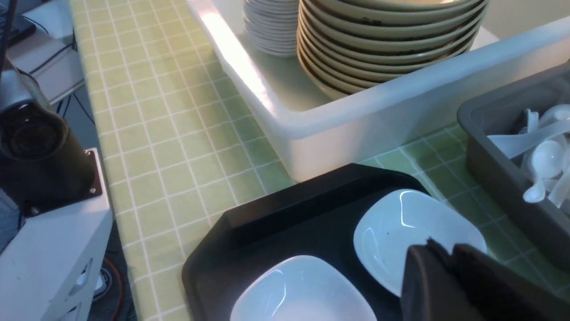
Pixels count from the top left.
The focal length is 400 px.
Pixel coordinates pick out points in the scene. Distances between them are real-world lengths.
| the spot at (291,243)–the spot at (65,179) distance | 263 millimetres |
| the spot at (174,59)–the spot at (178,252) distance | 327 millimetres |
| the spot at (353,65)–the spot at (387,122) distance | 74 millimetres |
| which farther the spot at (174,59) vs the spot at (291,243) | the spot at (174,59) |
